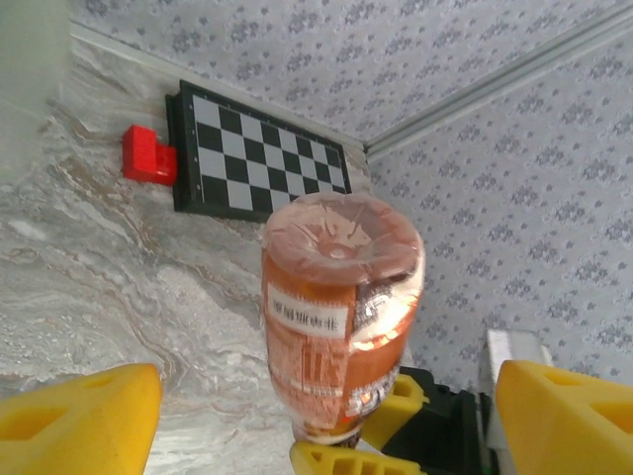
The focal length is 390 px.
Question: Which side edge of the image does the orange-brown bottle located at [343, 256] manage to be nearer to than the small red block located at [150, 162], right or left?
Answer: Right.

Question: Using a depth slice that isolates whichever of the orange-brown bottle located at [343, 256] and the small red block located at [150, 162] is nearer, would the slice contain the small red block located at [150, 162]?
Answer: No.

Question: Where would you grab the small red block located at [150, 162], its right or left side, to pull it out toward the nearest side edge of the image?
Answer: Left.

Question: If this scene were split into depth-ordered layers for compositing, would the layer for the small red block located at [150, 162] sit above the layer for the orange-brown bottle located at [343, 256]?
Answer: No.

